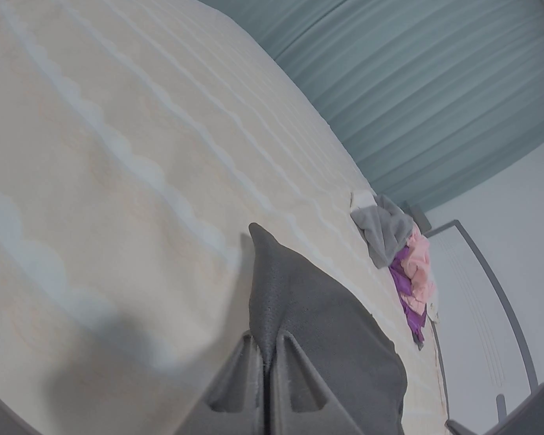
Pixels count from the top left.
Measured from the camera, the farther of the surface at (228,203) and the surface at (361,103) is the surface at (361,103).
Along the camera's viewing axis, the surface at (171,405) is 0.061 m out.
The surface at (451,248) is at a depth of 1.087 m.
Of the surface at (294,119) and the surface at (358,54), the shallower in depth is the surface at (294,119).
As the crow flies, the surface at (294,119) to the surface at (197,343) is 0.504 m.
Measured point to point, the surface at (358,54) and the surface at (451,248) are 1.422 m apart.
